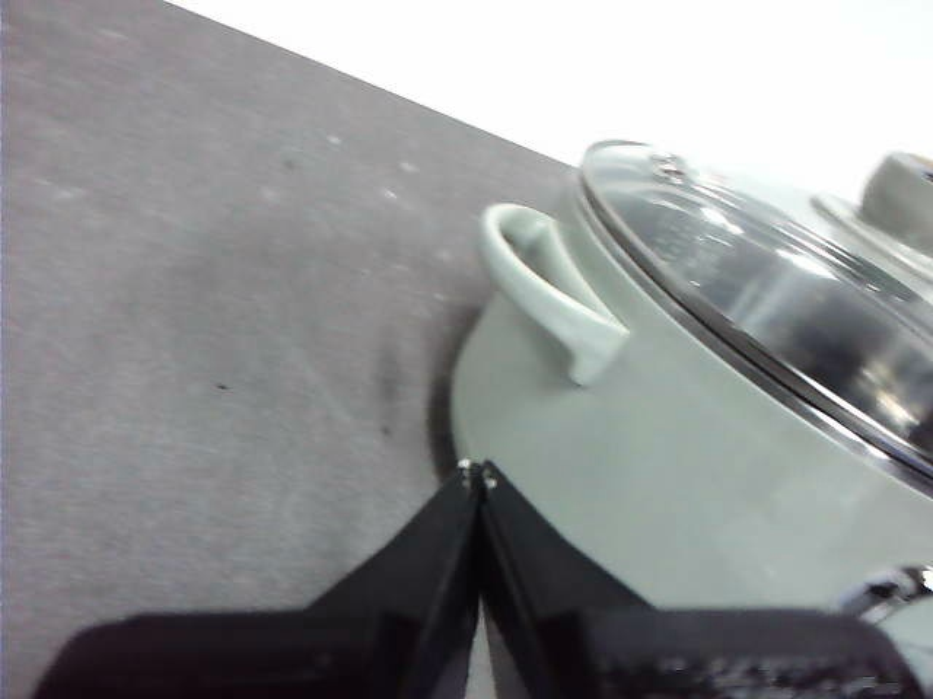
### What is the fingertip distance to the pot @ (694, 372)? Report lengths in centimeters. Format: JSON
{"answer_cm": 8.6}

